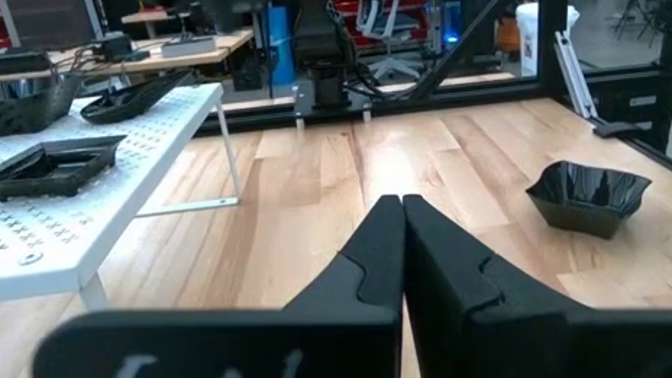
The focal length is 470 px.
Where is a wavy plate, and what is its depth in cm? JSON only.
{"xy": [588, 193], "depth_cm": 40.7}
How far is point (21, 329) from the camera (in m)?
0.356
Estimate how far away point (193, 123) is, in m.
0.376
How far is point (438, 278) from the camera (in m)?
0.072
